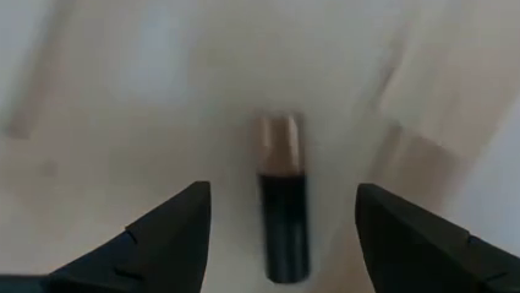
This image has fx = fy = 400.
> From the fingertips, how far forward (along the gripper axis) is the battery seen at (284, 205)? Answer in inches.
0.4 in
